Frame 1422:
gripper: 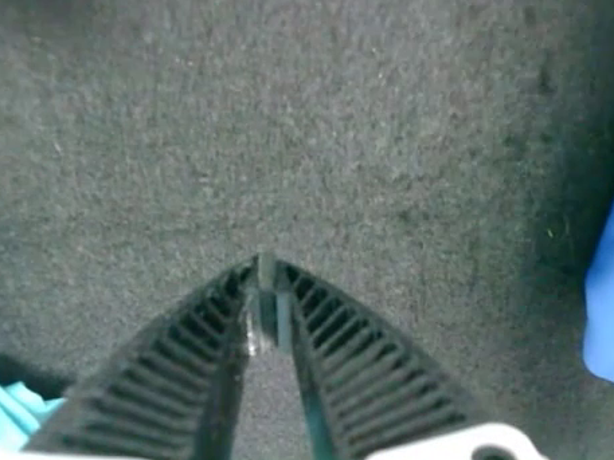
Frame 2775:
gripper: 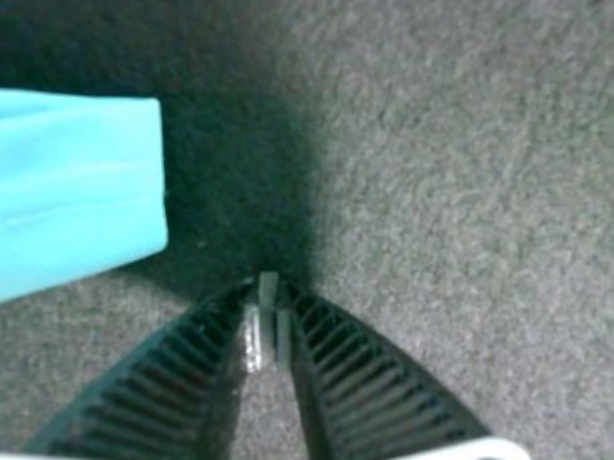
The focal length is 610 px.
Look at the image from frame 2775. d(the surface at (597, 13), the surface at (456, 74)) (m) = 0.033
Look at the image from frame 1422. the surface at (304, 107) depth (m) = 0.194
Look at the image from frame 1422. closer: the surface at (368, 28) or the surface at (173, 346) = surface at (173, 346)
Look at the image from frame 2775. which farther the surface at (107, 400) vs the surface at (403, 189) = surface at (403, 189)
